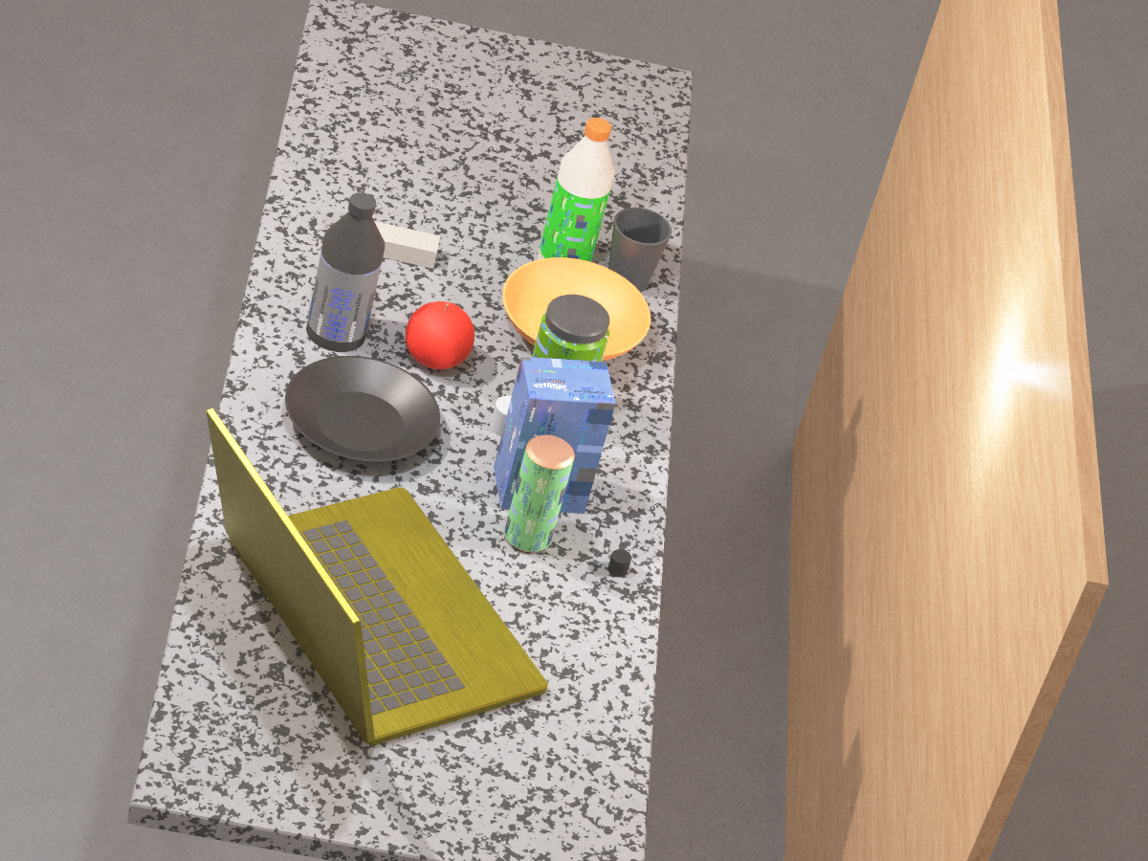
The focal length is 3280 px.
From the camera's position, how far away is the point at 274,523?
330.3cm

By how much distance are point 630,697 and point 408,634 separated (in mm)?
245

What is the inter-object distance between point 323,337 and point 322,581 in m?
0.61

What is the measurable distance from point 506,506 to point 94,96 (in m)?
1.69

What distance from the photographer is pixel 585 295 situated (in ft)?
12.91

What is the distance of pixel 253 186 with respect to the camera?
4.99 metres

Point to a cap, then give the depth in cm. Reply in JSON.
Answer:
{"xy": [619, 562], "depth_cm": 358.7}

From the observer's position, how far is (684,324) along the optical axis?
494.8 cm

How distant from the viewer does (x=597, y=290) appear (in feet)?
12.91

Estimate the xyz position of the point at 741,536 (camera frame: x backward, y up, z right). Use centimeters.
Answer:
(-462.0, -14.9, 23.6)

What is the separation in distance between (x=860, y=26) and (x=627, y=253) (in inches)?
72.61

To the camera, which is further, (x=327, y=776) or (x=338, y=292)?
(x=338, y=292)

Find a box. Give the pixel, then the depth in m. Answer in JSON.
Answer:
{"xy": [562, 413], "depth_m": 3.558}

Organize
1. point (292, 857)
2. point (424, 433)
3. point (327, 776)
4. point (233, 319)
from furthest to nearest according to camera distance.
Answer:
1. point (233, 319)
2. point (292, 857)
3. point (424, 433)
4. point (327, 776)

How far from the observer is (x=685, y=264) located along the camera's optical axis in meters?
5.06

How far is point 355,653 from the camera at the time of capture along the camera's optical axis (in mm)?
3224

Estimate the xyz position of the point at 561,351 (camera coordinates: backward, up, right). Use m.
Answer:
(-3.688, 0.089, -0.015)

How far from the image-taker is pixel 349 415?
3.70 meters

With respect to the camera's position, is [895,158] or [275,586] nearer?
[275,586]
